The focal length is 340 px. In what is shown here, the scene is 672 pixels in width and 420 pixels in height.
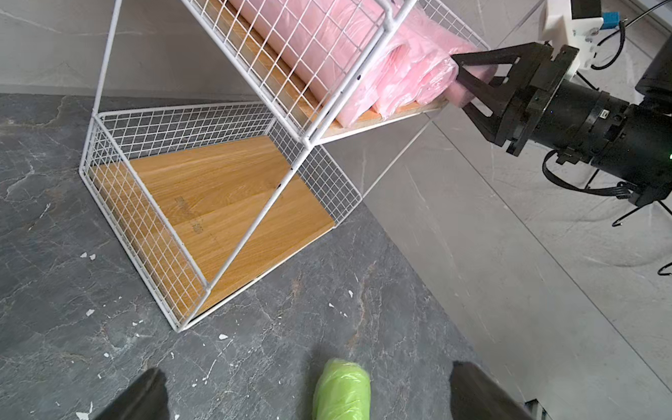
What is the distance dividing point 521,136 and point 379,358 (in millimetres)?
307

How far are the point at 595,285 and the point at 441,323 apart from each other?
0.233 meters

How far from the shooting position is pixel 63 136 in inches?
14.23

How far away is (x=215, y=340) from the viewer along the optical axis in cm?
34.1

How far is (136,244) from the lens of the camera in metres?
0.333

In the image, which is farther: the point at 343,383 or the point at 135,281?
the point at 343,383

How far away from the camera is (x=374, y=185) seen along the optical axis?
0.733m

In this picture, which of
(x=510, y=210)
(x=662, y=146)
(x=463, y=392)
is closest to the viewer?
(x=463, y=392)

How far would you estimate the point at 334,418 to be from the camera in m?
0.330

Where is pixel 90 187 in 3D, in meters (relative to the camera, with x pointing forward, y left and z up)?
(0.343, 0.264, 0.023)

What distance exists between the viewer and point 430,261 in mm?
695

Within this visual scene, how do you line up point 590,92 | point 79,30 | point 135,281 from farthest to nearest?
point 79,30
point 135,281
point 590,92

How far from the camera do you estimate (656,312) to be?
0.519 m

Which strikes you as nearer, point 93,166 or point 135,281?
point 135,281

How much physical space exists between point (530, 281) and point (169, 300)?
563mm

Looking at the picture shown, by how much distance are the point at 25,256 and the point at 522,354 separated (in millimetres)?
722

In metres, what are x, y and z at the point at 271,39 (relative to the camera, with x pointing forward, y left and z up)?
(0.196, 0.039, 0.095)

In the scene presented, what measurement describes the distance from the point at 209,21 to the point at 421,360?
486 mm

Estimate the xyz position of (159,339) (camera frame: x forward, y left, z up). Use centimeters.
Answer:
(30.8, 16.5, -11.2)

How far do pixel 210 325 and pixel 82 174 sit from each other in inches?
8.10

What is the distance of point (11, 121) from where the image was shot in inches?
13.12

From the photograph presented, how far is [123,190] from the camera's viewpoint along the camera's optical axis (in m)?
0.358

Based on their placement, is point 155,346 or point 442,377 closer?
point 155,346
